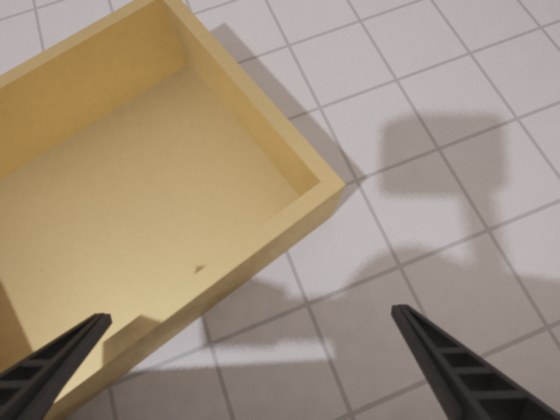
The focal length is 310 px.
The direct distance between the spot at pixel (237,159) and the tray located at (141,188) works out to 0.053 m.
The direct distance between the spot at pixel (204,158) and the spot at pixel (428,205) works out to 0.120 m.
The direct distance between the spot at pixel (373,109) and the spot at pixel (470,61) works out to 0.067 m.
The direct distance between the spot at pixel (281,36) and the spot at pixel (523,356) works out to 0.211 m.
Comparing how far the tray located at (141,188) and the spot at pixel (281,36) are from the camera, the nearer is the tray located at (141,188).
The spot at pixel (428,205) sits 0.158 m from the camera.
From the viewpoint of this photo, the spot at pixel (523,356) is 0.136 m away.
